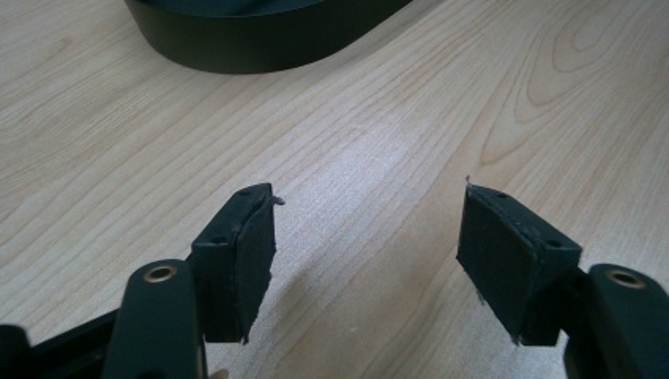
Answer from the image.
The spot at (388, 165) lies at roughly 14 cm from the camera.
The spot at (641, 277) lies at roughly 6 cm from the camera.
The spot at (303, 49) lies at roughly 17 cm from the camera.
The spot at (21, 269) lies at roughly 12 cm from the camera.
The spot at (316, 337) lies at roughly 11 cm from the camera.
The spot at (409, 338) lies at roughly 11 cm from the camera.
